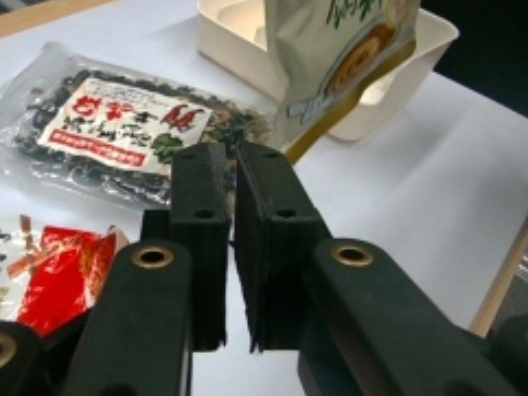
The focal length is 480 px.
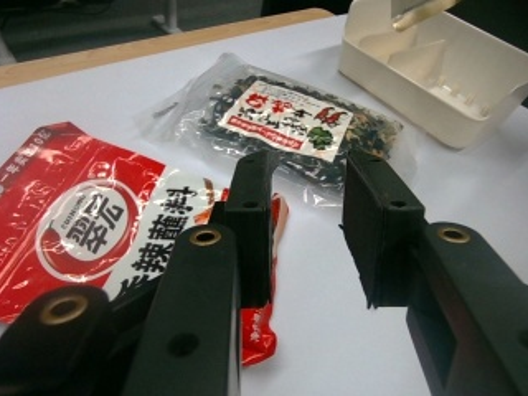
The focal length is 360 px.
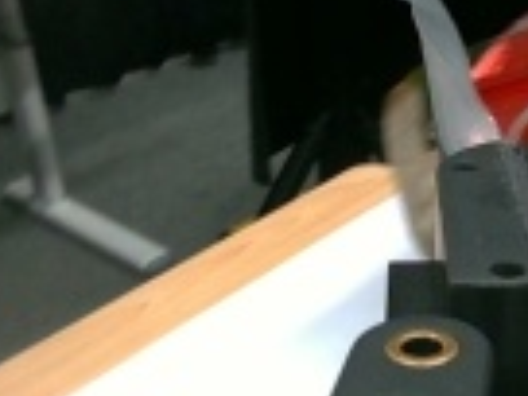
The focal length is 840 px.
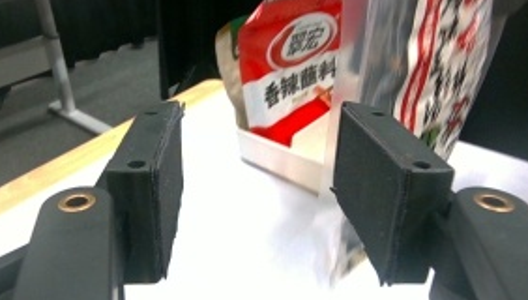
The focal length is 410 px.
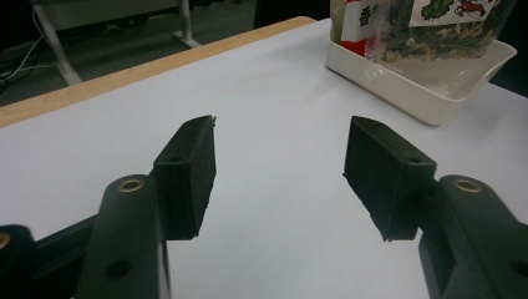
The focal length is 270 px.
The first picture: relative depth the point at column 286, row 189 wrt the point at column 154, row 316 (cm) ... 3.4
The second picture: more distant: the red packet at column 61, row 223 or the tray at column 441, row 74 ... tray
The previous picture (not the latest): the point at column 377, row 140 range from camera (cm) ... 9.2
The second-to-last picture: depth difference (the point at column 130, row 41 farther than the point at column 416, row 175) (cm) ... 255.2
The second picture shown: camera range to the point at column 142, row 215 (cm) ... 29.0
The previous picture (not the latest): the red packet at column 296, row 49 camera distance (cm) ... 44.7
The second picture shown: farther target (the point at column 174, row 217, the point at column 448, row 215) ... point at column 448, row 215
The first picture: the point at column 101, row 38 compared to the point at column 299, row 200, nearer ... point at column 299, row 200
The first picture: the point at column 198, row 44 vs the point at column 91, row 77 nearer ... point at column 91, row 77
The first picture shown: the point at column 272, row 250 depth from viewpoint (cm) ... 8.4
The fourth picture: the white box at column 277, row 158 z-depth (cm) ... 46.9
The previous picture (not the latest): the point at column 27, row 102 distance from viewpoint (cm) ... 202.9
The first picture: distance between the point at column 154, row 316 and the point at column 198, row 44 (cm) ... 49.6
